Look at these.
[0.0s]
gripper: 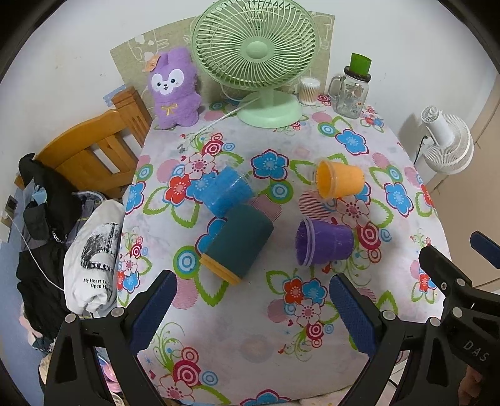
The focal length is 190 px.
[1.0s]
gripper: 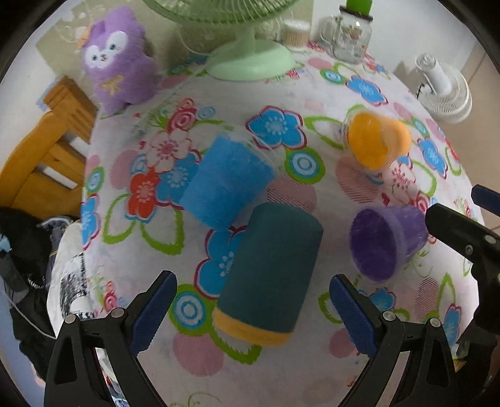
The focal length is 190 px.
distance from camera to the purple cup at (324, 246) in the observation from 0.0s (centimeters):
23.5
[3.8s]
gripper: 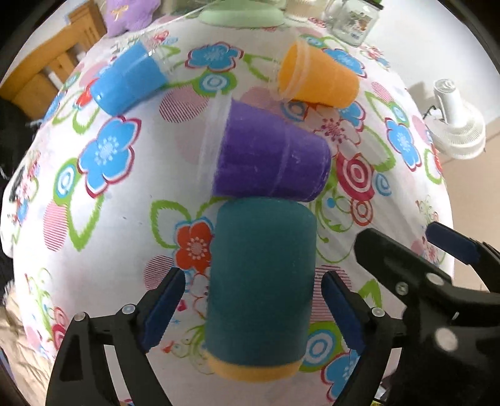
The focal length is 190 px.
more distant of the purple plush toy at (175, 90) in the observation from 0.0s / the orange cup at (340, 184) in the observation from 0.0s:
purple plush toy
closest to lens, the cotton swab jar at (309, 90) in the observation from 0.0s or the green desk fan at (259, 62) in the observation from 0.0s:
green desk fan
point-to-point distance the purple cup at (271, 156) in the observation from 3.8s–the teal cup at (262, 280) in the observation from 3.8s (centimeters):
6.5
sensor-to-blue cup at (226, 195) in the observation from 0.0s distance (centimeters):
29.0
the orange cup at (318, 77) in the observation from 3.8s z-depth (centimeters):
12.9
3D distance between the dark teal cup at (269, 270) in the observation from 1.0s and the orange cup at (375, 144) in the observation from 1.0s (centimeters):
18.1
